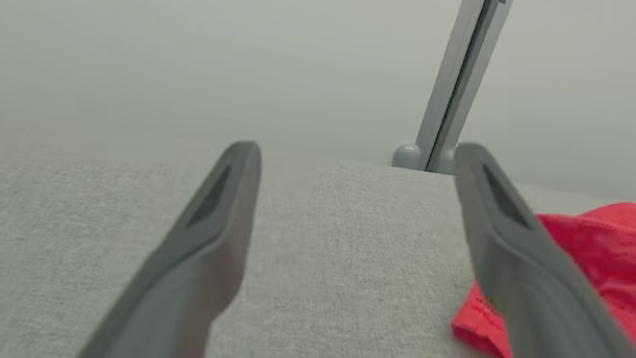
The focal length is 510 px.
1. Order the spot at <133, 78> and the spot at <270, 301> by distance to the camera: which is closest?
Of the spot at <270, 301> and the spot at <133, 78>, the one nearer the lens is the spot at <270, 301>.
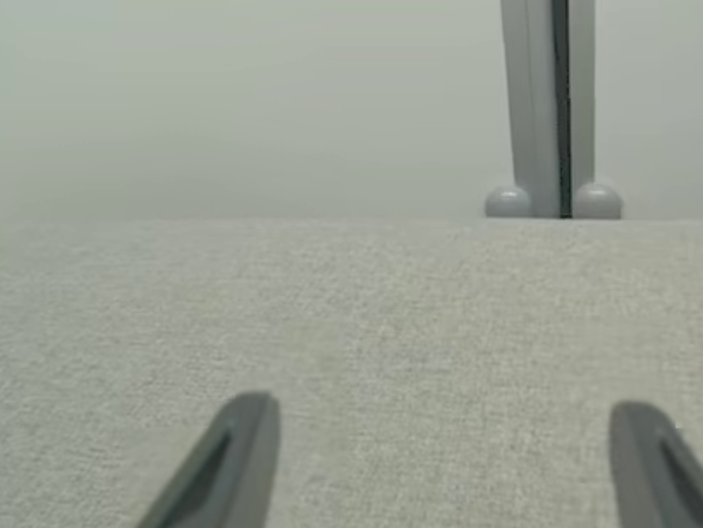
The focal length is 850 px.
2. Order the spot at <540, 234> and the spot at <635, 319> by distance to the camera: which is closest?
Of the spot at <635, 319> and the spot at <540, 234>, the one nearer the lens is the spot at <635, 319>.
